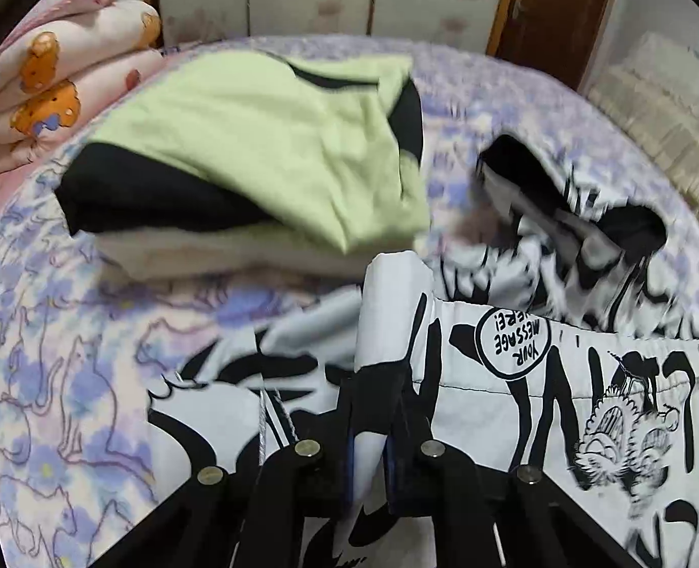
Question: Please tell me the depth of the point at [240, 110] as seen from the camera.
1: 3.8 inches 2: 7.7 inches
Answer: 2: 7.7 inches

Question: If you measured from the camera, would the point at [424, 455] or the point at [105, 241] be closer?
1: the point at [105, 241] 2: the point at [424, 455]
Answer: 2: the point at [424, 455]

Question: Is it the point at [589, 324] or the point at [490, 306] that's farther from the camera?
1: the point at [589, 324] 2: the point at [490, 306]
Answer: 1: the point at [589, 324]

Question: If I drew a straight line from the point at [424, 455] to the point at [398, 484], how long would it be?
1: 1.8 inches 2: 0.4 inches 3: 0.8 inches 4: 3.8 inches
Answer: 2: 0.4 inches

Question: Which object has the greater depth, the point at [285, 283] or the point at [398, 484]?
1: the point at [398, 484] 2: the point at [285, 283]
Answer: 2: the point at [285, 283]

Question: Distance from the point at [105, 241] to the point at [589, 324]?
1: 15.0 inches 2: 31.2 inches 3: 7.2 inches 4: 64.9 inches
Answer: 1: 15.0 inches

